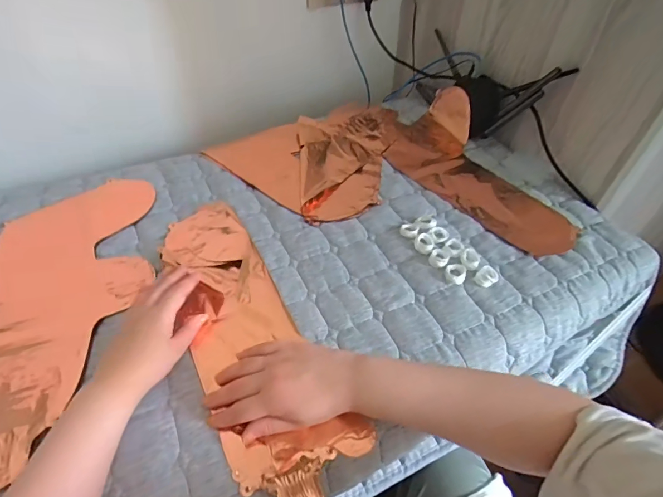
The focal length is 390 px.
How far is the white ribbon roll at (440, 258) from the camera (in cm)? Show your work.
Endpoints: (428, 257), (450, 257)
Physical size ≈ 3.2 cm
Size in the image = 450 - 428 = 22 px
Distance = focal length × physical size / size in the image = 390 × 3.2 / 22 = 56.7 cm
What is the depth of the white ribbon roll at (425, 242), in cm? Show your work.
Endpoints: (424, 232), (424, 254)
Physical size ≈ 3.3 cm
Size in the image = 254 - 232 = 22 px
Distance = focal length × physical size / size in the image = 390 × 3.3 / 22 = 58.5 cm
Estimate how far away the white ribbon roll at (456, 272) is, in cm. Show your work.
Endpoints: (444, 272), (466, 272)
Physical size ≈ 3.1 cm
Size in the image = 466 - 444 = 22 px
Distance = focal length × physical size / size in the image = 390 × 3.1 / 22 = 55.0 cm
